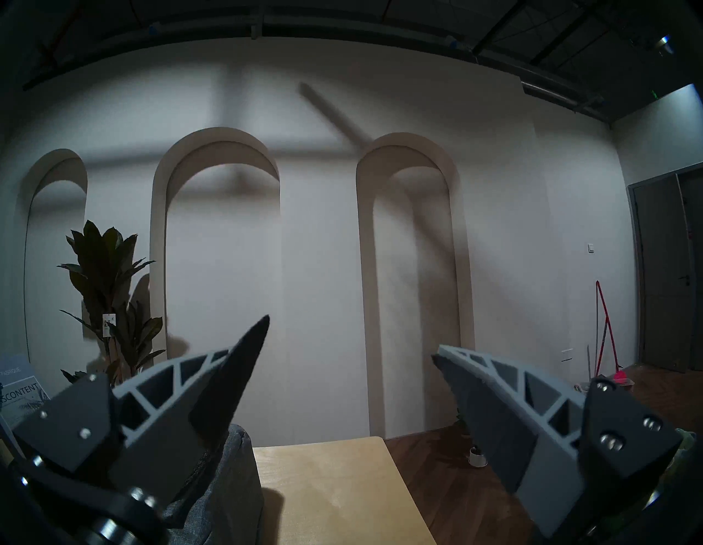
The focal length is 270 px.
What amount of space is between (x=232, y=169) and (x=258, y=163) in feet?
0.606

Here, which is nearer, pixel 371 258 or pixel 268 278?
pixel 268 278

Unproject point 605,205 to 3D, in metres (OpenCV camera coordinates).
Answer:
(2.788, -0.717, 2.397)

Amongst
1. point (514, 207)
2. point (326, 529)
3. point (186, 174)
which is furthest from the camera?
point (514, 207)

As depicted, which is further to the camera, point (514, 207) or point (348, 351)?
point (514, 207)

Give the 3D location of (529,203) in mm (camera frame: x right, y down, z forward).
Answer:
(1441, -540, 1965)

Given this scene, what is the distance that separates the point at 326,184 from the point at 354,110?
0.597 m

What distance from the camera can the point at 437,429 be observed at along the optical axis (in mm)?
1875

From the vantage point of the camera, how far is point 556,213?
2.244m

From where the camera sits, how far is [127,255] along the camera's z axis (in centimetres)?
131.3

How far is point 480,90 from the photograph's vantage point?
1993mm

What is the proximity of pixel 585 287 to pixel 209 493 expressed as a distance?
10.301ft

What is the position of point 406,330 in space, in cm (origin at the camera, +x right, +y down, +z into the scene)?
(42.1, 42.3, 190.3)

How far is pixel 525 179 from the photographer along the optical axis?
1.980 m

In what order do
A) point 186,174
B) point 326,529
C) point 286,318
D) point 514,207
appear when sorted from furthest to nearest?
point 514,207 → point 186,174 → point 286,318 → point 326,529

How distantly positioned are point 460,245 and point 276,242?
1321mm

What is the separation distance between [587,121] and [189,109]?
4005mm

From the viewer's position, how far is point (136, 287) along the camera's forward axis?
1.441 m

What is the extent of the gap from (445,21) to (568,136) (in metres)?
2.519

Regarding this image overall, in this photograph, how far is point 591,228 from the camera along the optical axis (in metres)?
2.319

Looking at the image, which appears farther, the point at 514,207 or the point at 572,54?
the point at 572,54

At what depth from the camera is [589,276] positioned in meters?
2.263

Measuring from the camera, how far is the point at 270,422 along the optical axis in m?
1.696
